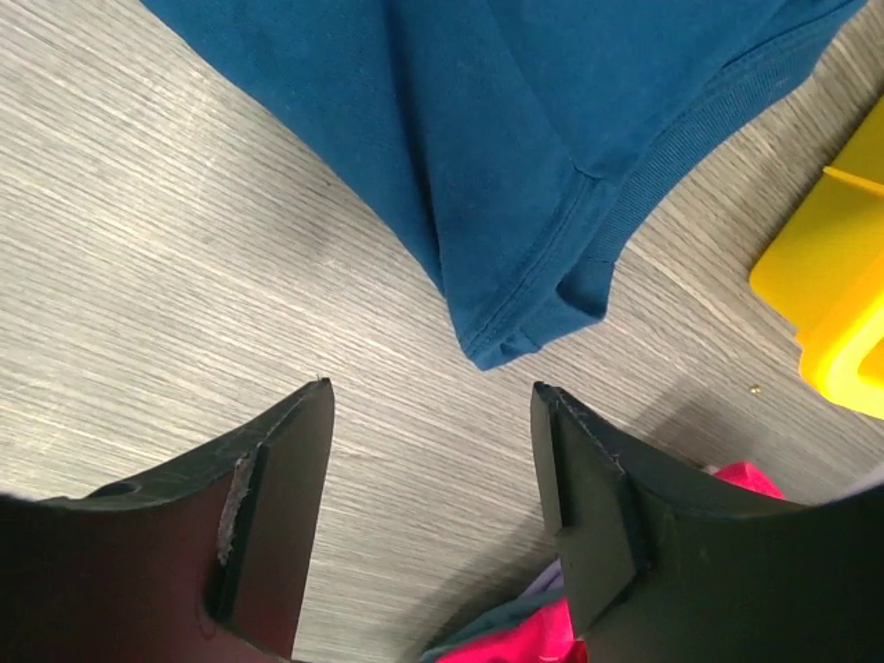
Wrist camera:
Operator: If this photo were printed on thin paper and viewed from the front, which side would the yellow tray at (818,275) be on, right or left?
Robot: Right
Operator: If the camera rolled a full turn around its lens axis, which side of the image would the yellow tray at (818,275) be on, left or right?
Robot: Right
